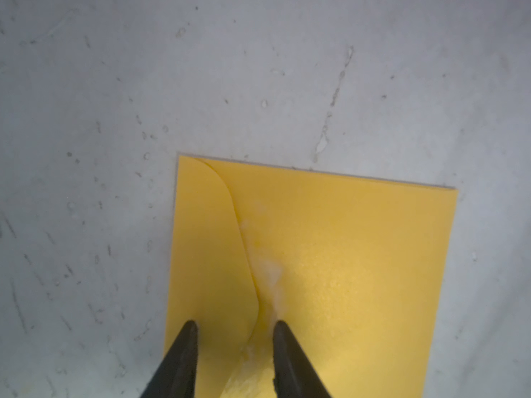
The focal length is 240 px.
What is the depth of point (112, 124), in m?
0.09
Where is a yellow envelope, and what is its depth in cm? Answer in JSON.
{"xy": [321, 251], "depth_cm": 9.7}
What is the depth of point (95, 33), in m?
0.09
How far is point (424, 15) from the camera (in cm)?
9.1
